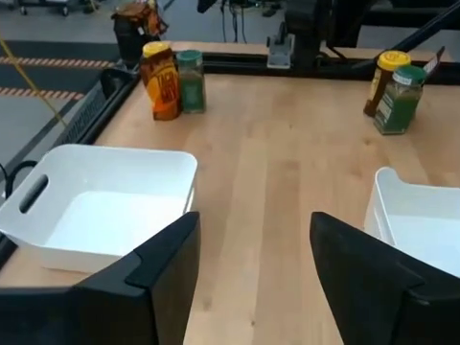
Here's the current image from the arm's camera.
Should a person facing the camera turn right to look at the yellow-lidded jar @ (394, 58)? no
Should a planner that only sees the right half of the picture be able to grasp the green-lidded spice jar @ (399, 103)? yes
